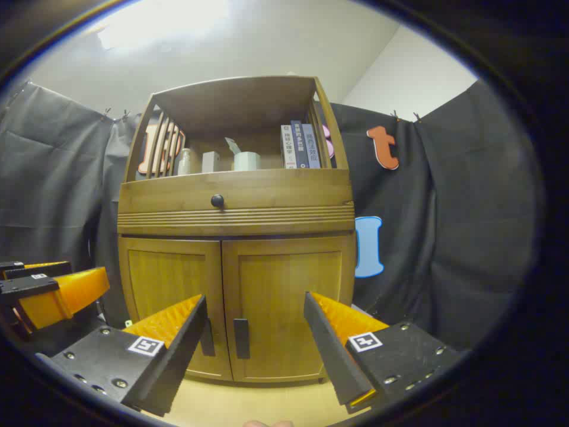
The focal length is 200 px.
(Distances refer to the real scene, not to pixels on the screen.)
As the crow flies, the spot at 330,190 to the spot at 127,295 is 539 millimetres.
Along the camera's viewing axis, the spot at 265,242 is 351 millimetres out.
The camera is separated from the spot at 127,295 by 298 millimetres.
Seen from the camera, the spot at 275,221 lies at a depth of 353 millimetres.
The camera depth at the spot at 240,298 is 334 millimetres.
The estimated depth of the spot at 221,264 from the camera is 339 millimetres.
